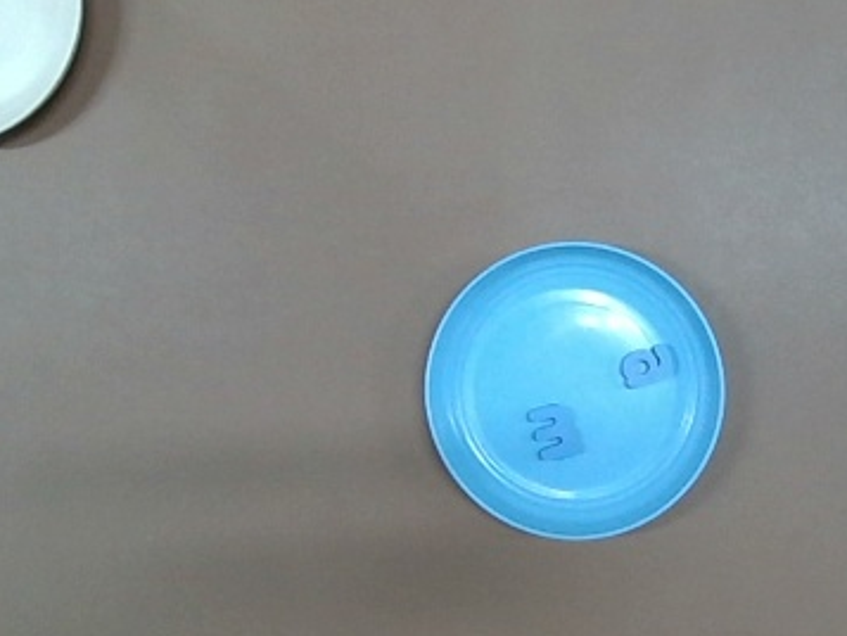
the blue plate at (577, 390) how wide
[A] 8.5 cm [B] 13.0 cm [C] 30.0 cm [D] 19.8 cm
D
